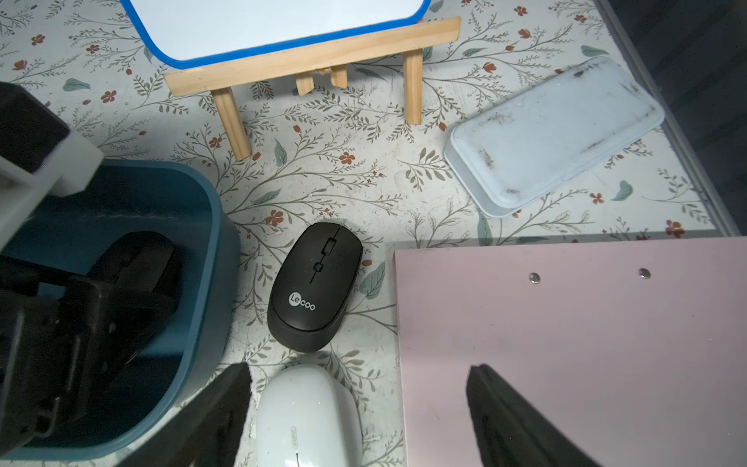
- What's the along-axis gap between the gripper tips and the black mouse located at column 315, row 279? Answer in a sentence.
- Moving straight along its axis, the tool tip reaches the level of the black mouse located at column 315, row 279 after 9.9 cm.
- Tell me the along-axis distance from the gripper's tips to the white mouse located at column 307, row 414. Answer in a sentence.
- Looking down the gripper's axis, the fingertips are behind the white mouse located at column 307, row 414 by 3.9 cm.
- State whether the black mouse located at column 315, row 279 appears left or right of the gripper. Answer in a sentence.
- Aligning the TCP with the black mouse located at column 315, row 279 requires a shift to the left.
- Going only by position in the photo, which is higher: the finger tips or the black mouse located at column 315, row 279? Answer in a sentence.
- The black mouse located at column 315, row 279 is higher in the photo.
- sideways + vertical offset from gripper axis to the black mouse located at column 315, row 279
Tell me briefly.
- Go 3.7 cm left and 3.3 cm down.
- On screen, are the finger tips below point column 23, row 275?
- Yes.
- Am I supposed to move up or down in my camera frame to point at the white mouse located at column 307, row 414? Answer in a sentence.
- From the wrist cam's viewpoint, getting the tool on the white mouse located at column 307, row 414 means going down.
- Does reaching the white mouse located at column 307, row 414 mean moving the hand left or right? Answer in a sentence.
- To center on the white mouse located at column 307, row 414, the arm must translate left.
